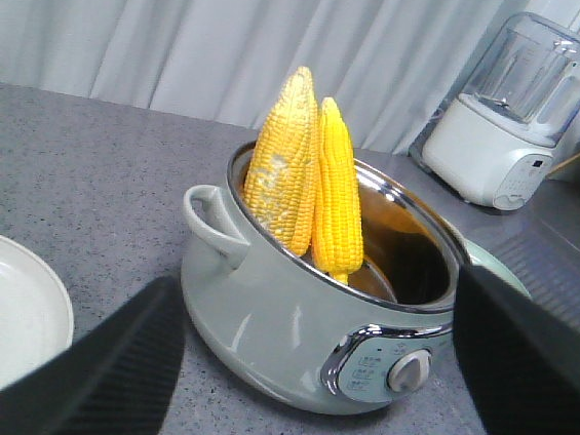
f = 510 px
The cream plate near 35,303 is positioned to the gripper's left.
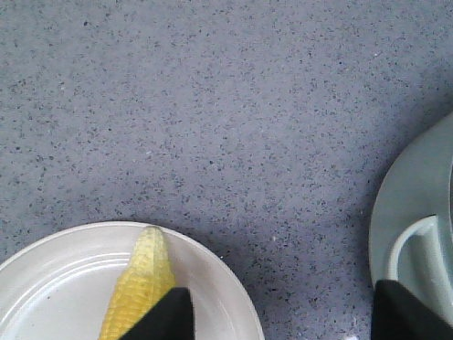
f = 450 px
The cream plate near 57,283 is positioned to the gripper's left.
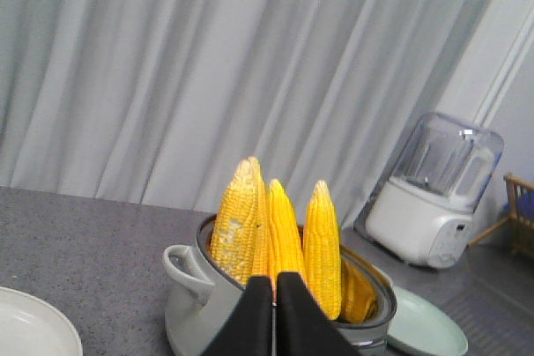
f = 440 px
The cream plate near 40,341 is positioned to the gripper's left.
